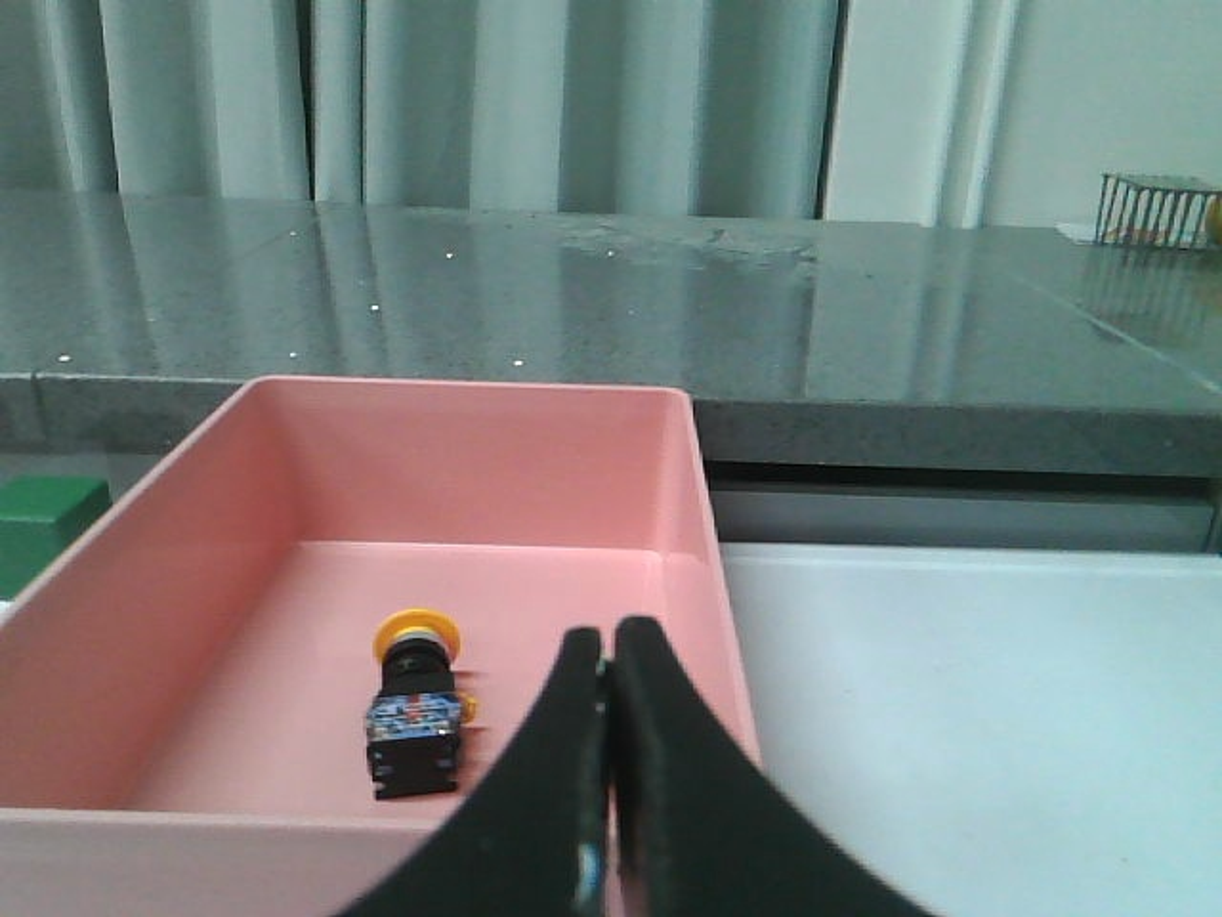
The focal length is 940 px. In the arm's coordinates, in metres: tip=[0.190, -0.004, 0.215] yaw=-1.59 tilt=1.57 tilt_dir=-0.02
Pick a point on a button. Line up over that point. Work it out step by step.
Button: pixel (417, 700)
Where the gripper would land: below the picture
Error right in the picture ≈ -0.074 m
Error up in the picture ≈ 0.220 m
Picture right, in the arm's axes = (cos(yaw), sin(yaw)) = (cos(-1.59), sin(-1.59)) = (-0.019, -1.000)
Picture up, in the arm's axes = (-sin(yaw), cos(yaw)) = (1.000, -0.019)
Move = error right * picture right + error up * picture up = -0.074 * (-0.019, -1.000) + 0.220 * (1.000, -0.019) = (0.221, 0.070) m
Target = tip + move = (0.190, -0.004) + (0.221, 0.070) = (0.411, 0.066) m
Distance to move = sqrt(0.221^2 + 0.070^2) = 0.232 m
Lined up to begin with (within 0.02 m)? 0.232 >= 0.02, so no
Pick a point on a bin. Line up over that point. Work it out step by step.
Bin: pixel (697, 497)
Where the gripper would land: below the picture
Error right in the picture ≈ 0.040 m
Error up in the picture ≈ 0.277 m
Picture right, in the arm's axes = (cos(yaw), sin(yaw)) = (cos(-1.59), sin(-1.59)) = (-0.019, -1.000)
Picture up, in the arm's axes = (-sin(yaw), cos(yaw)) = (1.000, -0.019)
Move = error right * picture right + error up * picture up = 0.040 * (-0.019, -1.000) + 0.277 * (1.000, -0.019) = (0.276, -0.045) m
Target = tip + move = (0.190, -0.004) + (0.276, -0.045) = (0.466, -0.049) m
Distance to move = sqrt(0.276^2 + (-0.045)^2) = 0.280 m
Lined up to begin with (within 0.02 m)? 0.280 >= 0.02, so no
